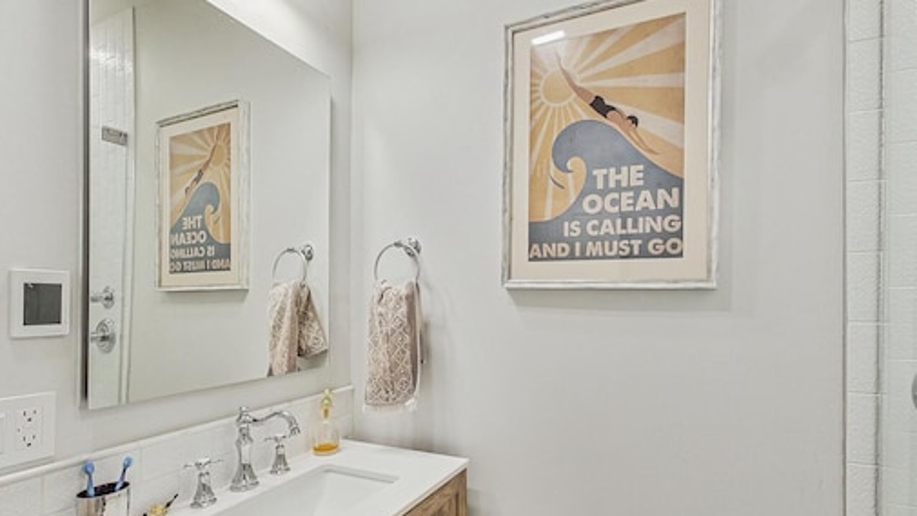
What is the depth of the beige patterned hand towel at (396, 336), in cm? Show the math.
Opposite edges: (397, 284), (391, 407)
Actual span across the view ≈ 36.9 cm
Span in the image = √((397 − 391)² + (407 − 284)²) = 123 px
Focal length ≈ 490 px
Distance from the camera = focal length × actual span ÷ span in the image = 490 × 36.9 ÷ 123 = 147.0 cm
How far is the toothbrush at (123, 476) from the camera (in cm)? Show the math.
Opposite edges: (129, 456), (119, 490)
Actual span across the view ≈ 7.4 cm
Span in the image = √((129 − 119)² + (490 − 456)²) = 35 px
Distance from the camera = focal length × actual span ÷ span in the image = 490 × 7.4 ÷ 35 = 103.6 cm
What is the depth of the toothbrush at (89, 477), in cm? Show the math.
Opposite edges: (88, 459), (89, 498)
Actual span across the view ≈ 7.5 cm
Span in the image = √((89 − 88)² + (498 − 459)²) = 39 px
Distance from the camera = focal length × actual span ÷ span in the image = 490 × 7.5 ÷ 39 = 94.2 cm
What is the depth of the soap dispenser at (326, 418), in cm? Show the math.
Opposite edges: (326, 389), (325, 455)
Actual span across the view ≈ 20.9 cm
Span in the image = √((326 − 325)² + (455 − 389)²) = 66 px
Distance from the camera = focal length × actual span ÷ span in the image = 490 × 20.9 ÷ 66 = 155.2 cm
